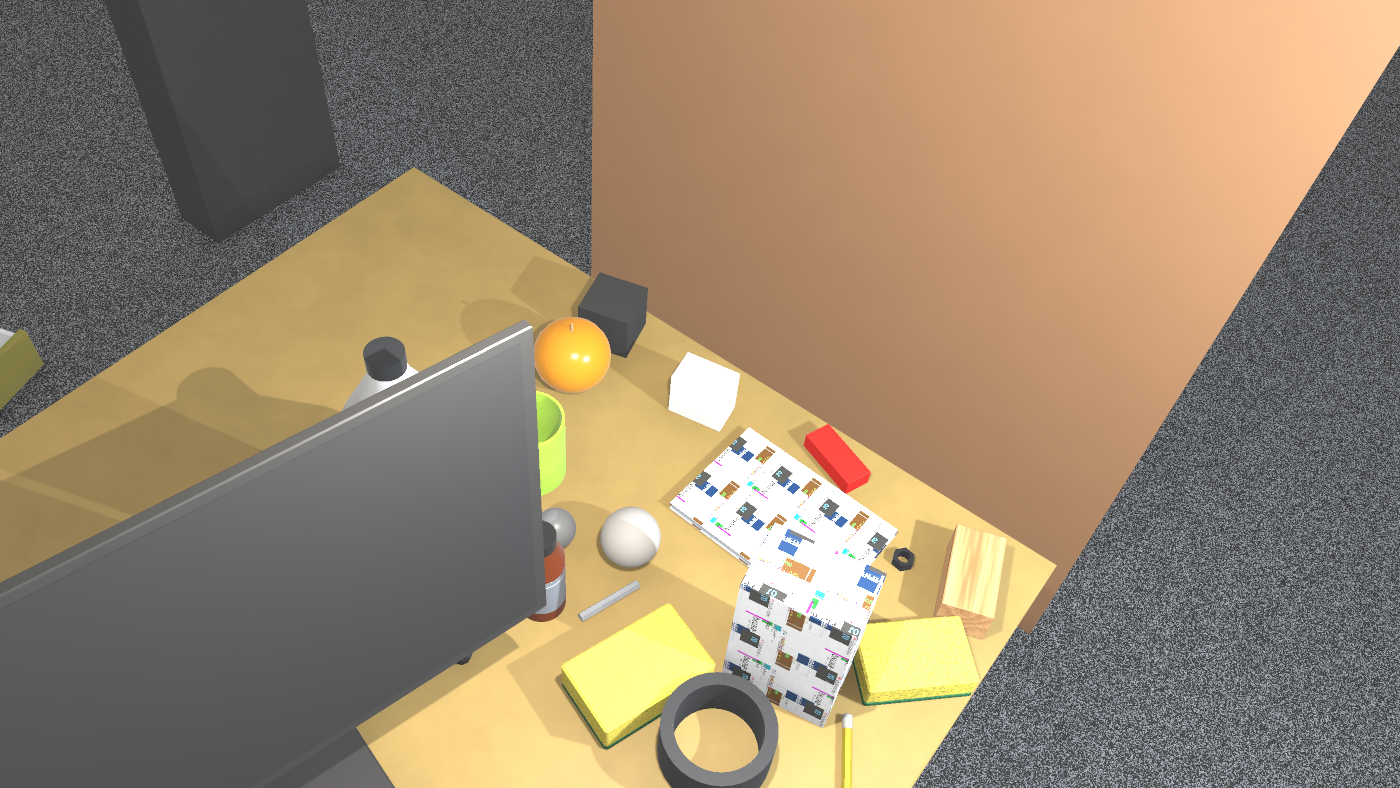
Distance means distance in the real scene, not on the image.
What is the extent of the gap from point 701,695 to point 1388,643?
142.8 cm

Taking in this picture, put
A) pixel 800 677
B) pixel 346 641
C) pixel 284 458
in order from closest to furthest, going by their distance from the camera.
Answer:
pixel 284 458, pixel 346 641, pixel 800 677

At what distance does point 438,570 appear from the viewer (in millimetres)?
793

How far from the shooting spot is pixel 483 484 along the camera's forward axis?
2.489 feet

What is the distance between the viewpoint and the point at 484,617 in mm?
882

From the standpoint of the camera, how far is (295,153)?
7.479 feet

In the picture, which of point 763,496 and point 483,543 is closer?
point 483,543

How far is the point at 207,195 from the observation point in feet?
7.066

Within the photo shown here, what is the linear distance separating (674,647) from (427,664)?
0.233 m

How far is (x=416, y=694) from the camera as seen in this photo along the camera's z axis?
101.0 cm

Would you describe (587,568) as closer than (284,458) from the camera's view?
No

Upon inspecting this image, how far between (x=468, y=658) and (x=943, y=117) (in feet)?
2.635

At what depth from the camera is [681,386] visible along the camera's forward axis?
119.1 centimetres

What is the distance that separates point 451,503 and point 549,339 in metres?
0.458

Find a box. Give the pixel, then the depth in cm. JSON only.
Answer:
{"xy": [800, 621], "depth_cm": 91.0}

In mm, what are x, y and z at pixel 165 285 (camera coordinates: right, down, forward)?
(-994, -202, 2165)

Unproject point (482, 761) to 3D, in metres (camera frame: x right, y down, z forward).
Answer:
(-0.183, 0.309, 0.977)

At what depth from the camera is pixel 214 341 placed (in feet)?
4.074
